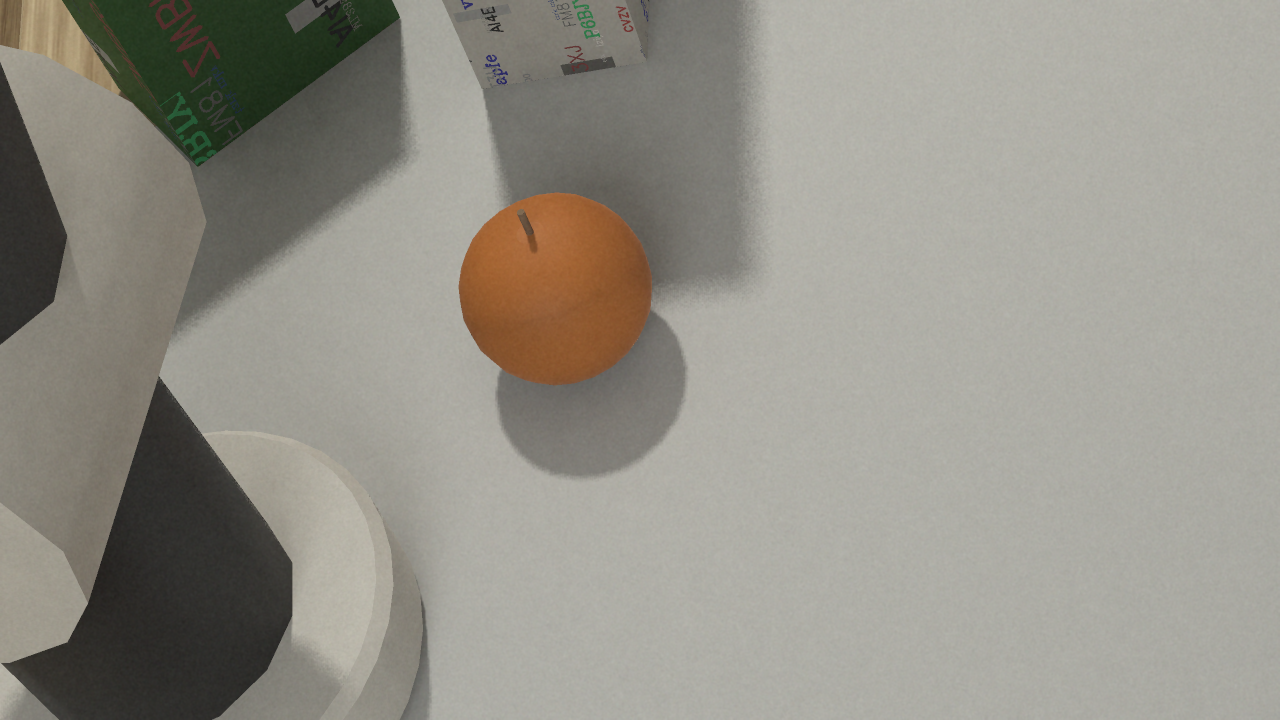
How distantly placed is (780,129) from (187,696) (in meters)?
0.290

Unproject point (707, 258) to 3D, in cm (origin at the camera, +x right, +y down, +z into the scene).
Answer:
(2.3, -3.5, 71.1)

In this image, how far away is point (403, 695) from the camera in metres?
0.628

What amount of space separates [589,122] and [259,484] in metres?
0.195

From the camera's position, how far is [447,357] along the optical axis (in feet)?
2.343

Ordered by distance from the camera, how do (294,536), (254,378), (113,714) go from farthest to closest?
1. (254,378)
2. (294,536)
3. (113,714)

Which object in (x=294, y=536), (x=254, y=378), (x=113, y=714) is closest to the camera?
(x=113, y=714)

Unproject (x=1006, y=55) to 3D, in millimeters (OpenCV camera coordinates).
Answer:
(129, -107, 732)

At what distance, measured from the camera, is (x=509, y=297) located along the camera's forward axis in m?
0.653

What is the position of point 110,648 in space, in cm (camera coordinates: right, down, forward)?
(-14.4, 7.9, 56.9)

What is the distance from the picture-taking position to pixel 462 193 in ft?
2.490

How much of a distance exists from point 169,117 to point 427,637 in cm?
24.8

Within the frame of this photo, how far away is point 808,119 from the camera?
73.8cm

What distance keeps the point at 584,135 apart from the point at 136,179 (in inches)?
10.24

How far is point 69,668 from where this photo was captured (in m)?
0.573

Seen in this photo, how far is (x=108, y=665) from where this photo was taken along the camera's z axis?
57.4 centimetres

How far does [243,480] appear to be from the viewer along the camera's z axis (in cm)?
65.8

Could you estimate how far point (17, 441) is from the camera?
0.472 m

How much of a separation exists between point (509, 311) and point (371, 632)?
4.35 inches

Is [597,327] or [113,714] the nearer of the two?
[113,714]

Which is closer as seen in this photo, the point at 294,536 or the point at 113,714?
the point at 113,714

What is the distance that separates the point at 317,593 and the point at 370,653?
2.8 cm
